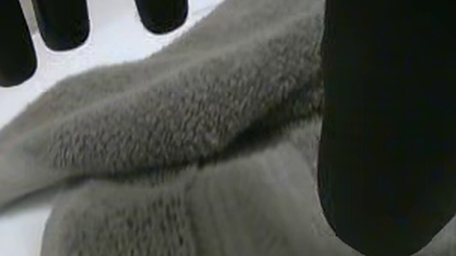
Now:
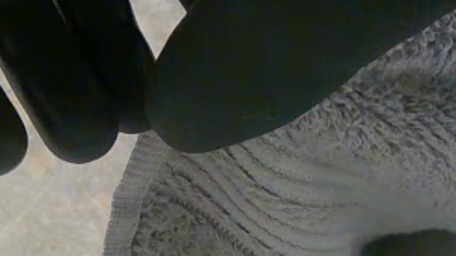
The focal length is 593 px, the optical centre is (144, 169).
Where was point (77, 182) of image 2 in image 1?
out of view
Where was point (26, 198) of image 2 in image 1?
out of view
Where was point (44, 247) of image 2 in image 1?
out of view
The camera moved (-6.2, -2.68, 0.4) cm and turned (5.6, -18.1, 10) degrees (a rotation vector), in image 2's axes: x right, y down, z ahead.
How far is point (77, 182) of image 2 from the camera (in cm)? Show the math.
In image 1: out of view, so can't triangulate
Depth by eye ~ 65.5 cm
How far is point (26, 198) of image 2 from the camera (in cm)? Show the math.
In image 1: out of view, so can't triangulate
Depth by eye ~ 64.7 cm
